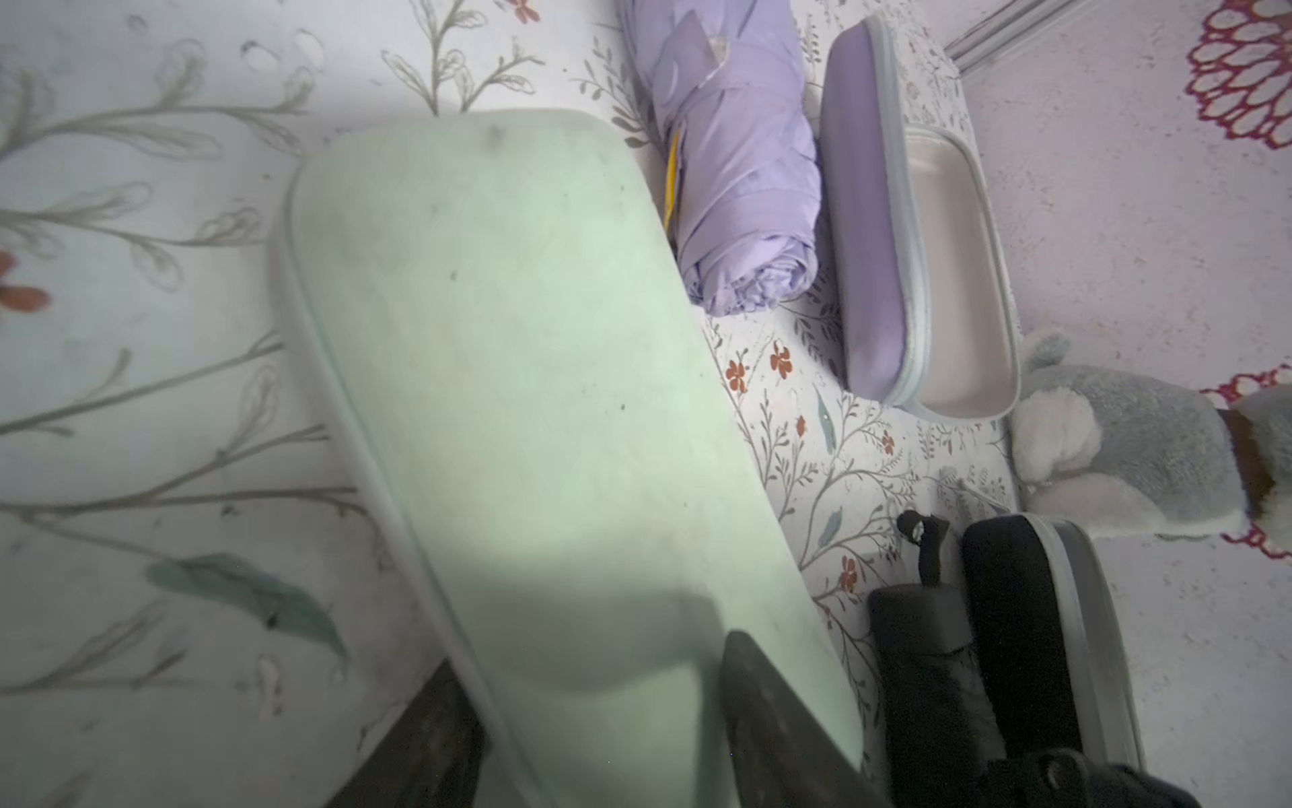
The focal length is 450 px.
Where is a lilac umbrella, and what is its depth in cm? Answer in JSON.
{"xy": [715, 52], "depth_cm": 14.5}
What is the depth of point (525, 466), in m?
0.082
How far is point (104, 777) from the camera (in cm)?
6.6
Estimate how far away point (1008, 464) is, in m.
0.398
